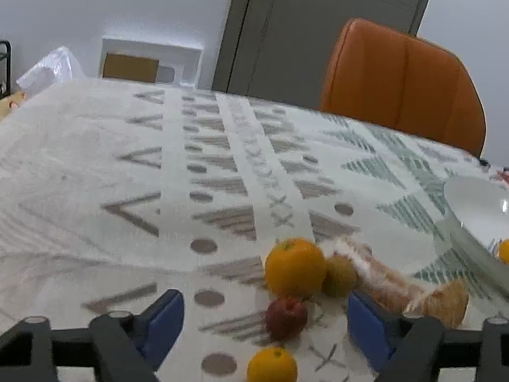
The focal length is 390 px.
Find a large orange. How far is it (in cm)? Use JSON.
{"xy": [294, 267], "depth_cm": 22.6}
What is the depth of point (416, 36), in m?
1.658
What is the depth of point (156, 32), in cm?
150.7
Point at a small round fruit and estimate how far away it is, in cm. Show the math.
Pixel: (340, 275)
Edges: (339, 298), (344, 256)
Apparent size = √((344 - 339)² + (298 - 256)²) = 42 px
Real size ≈ 2.8 cm
Distance from the camera = focal length × real size / apparent size = 390 × 2.8 / 42 = 26.0 cm
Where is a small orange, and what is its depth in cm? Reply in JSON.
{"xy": [272, 371], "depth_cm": 17.3}
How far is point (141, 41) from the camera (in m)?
1.491
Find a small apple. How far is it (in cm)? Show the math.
Pixel: (285, 316)
Edges: (264, 320), (307, 320)
Apparent size = 307 - 264 = 43 px
Real size ≈ 2.4 cm
Distance from the camera = focal length × real size / apparent size = 390 × 2.4 / 43 = 21.8 cm
